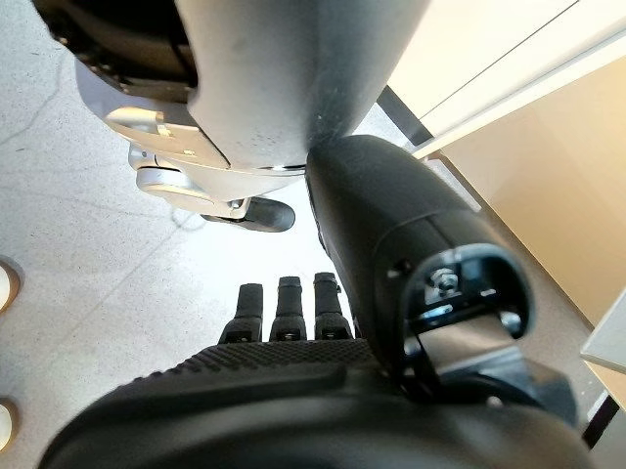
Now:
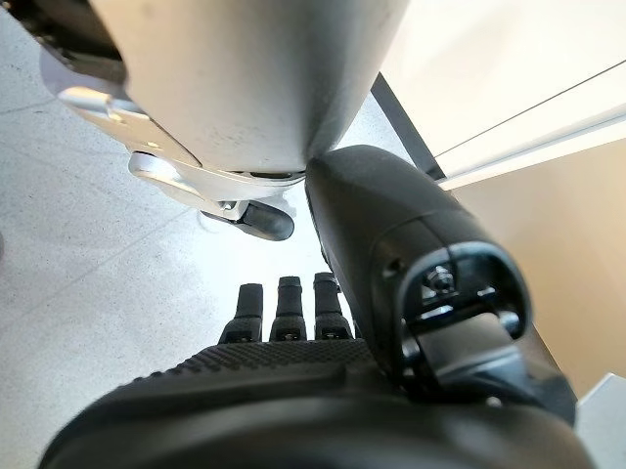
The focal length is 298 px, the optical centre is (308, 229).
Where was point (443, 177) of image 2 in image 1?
[430, 137]
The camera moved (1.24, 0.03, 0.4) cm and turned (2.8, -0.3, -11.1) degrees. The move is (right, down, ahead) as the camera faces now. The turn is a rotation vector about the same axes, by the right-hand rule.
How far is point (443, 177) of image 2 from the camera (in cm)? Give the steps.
In image 1: (430, 137)
Lens distortion: small
With the camera's turn undone = (430, 137) rotated by (-2.8, 0.3, 11.1) degrees = (444, 177)
Parallax in x = 444 - 443 = 1 px, too small to triangulate
Depth ~ 72.7 cm
